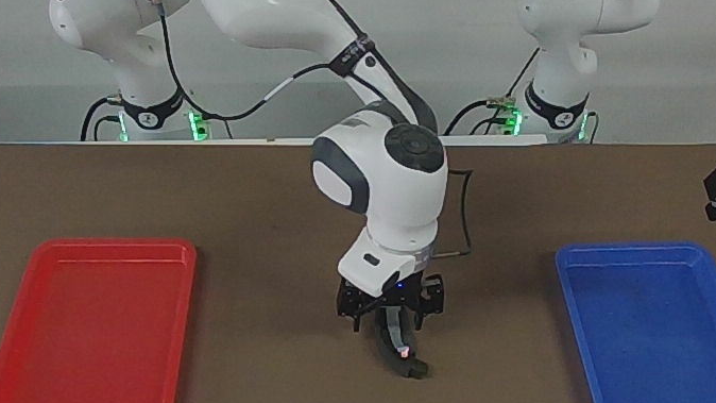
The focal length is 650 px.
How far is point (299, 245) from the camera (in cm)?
110.2
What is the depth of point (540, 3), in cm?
111.6
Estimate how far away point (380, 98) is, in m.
0.83
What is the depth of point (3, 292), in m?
1.03
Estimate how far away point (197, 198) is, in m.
1.16
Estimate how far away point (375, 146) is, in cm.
72.2
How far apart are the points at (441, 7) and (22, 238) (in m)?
1.18
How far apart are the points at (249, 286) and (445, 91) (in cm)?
114.5
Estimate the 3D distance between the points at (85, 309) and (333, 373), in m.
0.40
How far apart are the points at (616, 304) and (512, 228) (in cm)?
21.4
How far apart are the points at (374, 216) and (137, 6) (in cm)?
63.8
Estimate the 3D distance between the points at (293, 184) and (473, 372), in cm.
47.1
